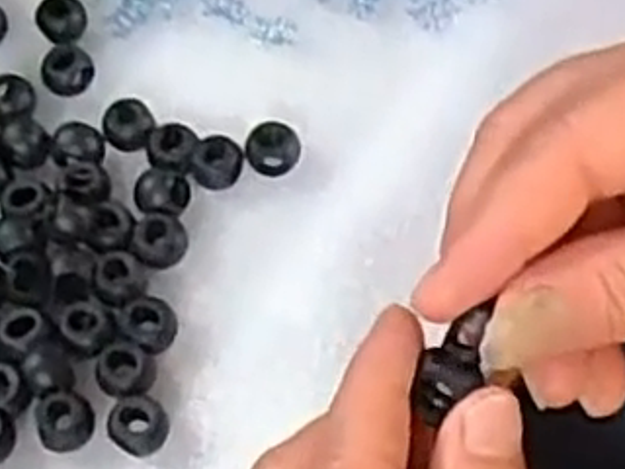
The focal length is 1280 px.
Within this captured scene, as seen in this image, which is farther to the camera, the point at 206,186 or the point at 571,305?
the point at 206,186

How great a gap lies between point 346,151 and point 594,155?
16.2cm

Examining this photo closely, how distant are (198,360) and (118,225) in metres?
0.052

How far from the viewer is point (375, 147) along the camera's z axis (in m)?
0.425

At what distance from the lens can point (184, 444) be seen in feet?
1.230

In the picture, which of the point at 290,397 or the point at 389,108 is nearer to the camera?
the point at 290,397

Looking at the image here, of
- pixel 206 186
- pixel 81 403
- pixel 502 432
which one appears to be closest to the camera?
pixel 502 432

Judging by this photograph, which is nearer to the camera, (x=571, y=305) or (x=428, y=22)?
(x=571, y=305)

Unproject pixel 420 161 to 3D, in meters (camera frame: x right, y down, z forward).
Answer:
(0.035, -0.024, 0.421)

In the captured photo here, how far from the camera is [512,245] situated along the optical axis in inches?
10.77

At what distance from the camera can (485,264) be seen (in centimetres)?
27.5

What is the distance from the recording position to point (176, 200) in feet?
1.329

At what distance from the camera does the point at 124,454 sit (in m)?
0.373

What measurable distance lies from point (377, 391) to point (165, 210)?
5.96 inches

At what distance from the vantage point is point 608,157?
0.270 m

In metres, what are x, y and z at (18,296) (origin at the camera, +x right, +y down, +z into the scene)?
(-0.090, 0.019, 0.389)

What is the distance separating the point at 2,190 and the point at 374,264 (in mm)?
122

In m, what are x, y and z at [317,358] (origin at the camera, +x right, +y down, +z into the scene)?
(0.001, 0.038, 0.388)

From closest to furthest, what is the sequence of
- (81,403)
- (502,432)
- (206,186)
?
(502,432)
(81,403)
(206,186)

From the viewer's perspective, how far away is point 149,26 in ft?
1.467

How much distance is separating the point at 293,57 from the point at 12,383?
148mm

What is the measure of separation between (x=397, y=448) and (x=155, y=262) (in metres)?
0.156

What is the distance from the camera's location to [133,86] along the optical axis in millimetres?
437
